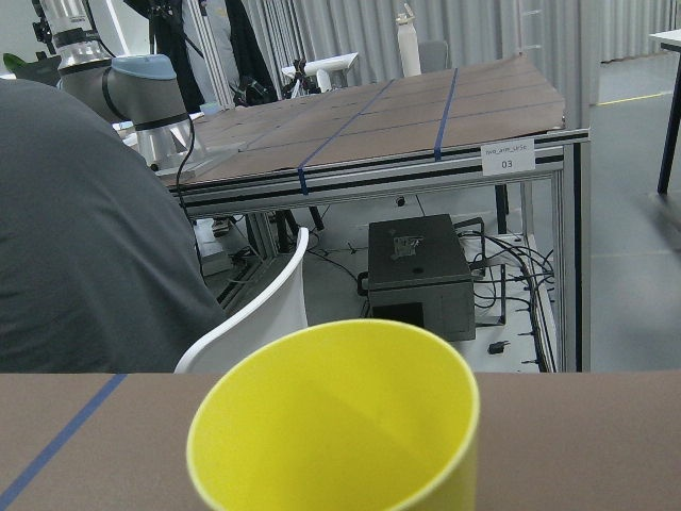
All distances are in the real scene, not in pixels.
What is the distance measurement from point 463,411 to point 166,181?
94.8 centimetres

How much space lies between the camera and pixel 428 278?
141.7 centimetres

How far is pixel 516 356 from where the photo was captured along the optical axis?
4.571ft

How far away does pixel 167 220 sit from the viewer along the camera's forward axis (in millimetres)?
729

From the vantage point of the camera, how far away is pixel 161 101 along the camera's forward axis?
3.463 feet

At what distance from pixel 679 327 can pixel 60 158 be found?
1.72 meters

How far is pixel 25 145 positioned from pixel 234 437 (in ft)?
1.86

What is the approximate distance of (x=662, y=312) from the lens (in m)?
1.62

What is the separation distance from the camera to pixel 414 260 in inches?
60.20

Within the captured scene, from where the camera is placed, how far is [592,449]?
0.672ft

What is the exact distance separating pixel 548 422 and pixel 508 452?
2.5 cm

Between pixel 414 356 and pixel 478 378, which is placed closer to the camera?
pixel 414 356

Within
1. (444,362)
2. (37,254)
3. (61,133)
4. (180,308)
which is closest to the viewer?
(444,362)

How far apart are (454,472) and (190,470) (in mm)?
67

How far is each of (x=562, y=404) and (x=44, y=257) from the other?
55.1cm

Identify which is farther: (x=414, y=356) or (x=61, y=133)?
(x=61, y=133)

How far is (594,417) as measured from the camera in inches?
8.62

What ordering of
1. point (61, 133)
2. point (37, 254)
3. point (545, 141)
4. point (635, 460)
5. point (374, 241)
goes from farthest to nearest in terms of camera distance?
point (374, 241) → point (545, 141) → point (61, 133) → point (37, 254) → point (635, 460)

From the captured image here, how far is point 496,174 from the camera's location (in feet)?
2.65

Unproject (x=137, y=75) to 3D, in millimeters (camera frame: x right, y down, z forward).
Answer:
(-421, -379, 1024)

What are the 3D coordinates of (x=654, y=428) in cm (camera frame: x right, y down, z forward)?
(13.3, 7.2, 20.8)

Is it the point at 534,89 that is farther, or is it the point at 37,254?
the point at 534,89

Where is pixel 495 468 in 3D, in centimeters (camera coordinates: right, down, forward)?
(6.5, 8.9, 20.7)
